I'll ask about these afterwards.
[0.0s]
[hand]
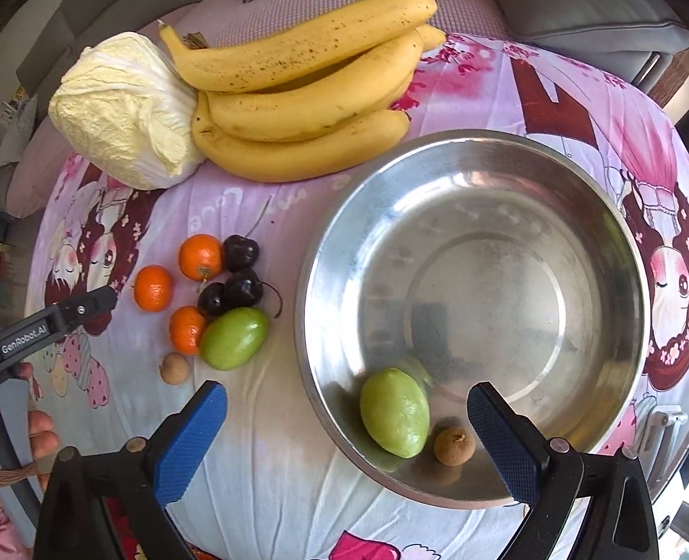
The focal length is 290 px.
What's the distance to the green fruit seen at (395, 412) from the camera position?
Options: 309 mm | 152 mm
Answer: 152 mm
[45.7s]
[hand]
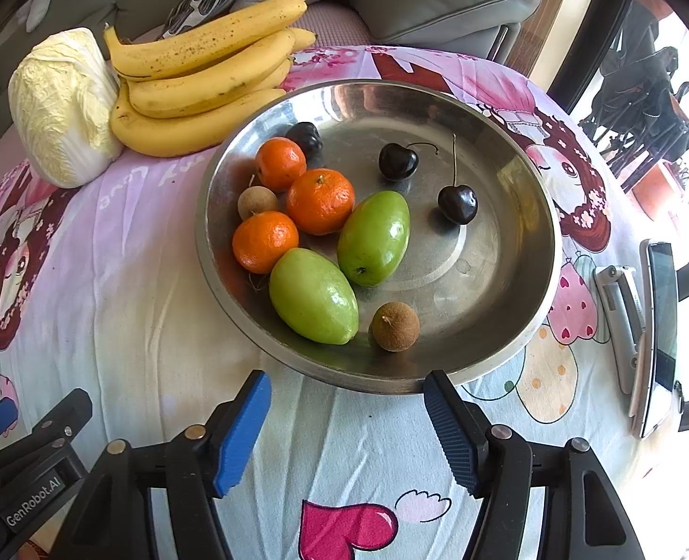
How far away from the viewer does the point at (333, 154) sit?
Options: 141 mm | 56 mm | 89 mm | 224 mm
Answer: 224 mm
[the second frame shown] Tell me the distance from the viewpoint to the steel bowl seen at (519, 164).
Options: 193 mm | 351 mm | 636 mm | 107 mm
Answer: 193 mm
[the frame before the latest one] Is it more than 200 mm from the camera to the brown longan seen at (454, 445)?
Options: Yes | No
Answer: No
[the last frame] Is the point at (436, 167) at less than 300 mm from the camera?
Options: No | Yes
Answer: Yes
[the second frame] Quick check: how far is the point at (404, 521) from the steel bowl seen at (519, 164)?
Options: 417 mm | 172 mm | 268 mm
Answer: 268 mm
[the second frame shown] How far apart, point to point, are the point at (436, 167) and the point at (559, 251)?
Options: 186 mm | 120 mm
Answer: 120 mm
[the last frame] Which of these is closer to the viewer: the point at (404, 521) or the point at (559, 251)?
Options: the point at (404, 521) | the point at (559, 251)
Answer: the point at (404, 521)
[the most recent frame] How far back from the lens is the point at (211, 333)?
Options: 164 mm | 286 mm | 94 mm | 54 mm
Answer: 164 mm
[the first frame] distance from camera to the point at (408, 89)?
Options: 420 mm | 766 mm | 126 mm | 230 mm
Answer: 230 mm
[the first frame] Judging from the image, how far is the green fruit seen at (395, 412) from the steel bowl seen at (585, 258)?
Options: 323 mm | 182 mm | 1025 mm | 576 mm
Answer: 182 mm
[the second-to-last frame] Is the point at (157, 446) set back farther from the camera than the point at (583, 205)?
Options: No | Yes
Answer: No
